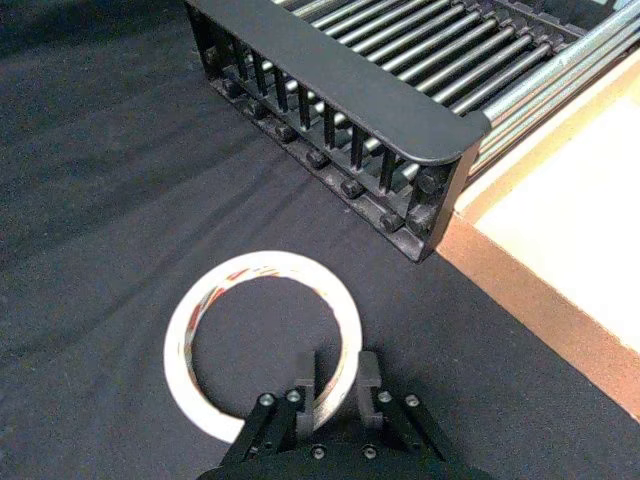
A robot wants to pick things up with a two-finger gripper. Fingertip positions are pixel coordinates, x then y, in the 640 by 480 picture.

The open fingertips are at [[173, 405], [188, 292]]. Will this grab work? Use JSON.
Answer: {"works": false, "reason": "slips"}

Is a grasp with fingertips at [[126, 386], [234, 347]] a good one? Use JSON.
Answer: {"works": true}

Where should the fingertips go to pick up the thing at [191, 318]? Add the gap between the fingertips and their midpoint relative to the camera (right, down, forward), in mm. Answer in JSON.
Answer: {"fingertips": [[123, 352], [238, 336]], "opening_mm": 57, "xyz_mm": [-69, 49, 193]}

